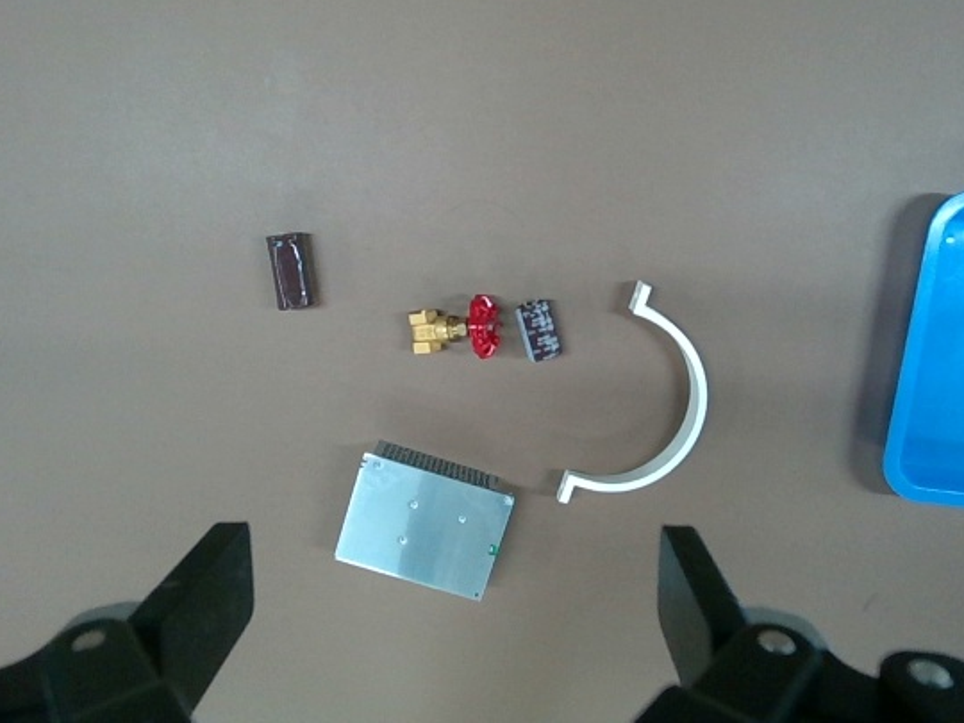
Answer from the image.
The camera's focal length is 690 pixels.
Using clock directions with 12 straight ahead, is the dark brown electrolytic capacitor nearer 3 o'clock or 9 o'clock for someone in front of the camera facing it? 3 o'clock
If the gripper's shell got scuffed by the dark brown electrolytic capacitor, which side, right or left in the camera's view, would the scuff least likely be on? Right
